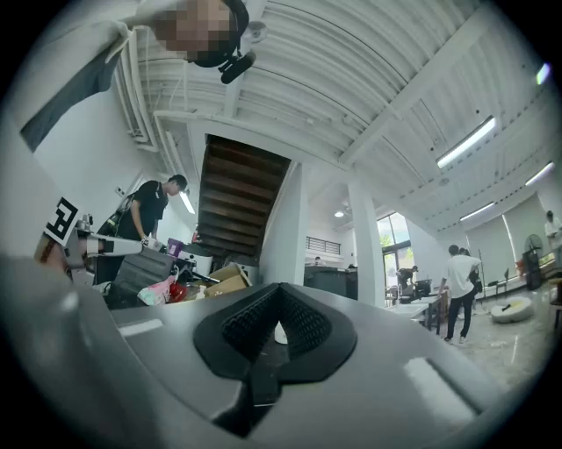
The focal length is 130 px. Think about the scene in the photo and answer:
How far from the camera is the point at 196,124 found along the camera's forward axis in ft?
4.070

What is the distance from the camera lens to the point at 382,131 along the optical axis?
3.868 ft

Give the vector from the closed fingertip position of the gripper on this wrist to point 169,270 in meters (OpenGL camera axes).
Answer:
(-0.735, -0.274, -0.578)

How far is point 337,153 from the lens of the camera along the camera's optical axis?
1735 mm

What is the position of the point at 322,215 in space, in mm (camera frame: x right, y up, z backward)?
(1039, 143, -3310)

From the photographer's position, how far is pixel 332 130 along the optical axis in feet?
4.717

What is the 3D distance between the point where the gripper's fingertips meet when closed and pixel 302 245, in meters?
1.168

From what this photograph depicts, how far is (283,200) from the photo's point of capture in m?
2.039

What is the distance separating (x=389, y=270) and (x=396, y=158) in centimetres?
284.9

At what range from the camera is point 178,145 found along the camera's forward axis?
1572mm

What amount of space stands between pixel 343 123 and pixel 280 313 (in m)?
1.894

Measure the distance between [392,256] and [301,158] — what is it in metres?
3.469

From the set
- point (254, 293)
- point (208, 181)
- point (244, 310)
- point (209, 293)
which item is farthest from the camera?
point (208, 181)

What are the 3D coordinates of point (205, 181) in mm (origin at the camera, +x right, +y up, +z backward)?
(-1187, 607, -1858)

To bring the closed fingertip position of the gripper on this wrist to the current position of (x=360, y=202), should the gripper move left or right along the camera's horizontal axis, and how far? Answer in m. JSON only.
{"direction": "right", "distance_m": 0.838}

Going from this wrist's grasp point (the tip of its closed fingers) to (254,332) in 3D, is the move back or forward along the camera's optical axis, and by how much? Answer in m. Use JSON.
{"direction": "back", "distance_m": 0.033}

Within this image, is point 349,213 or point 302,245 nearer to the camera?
point 302,245

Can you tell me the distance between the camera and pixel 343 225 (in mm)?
3453

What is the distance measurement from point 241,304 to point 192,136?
82.84 inches

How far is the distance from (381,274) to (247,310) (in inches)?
54.94

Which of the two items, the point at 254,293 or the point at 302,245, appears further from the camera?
the point at 302,245

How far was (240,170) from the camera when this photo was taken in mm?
1824

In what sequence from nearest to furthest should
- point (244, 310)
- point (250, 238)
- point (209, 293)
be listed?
point (244, 310) → point (209, 293) → point (250, 238)

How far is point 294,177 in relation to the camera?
184.1 cm

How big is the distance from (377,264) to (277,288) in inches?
51.09

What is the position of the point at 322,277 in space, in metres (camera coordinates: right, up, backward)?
(0.348, -0.489, -1.062)

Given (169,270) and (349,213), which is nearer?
(169,270)
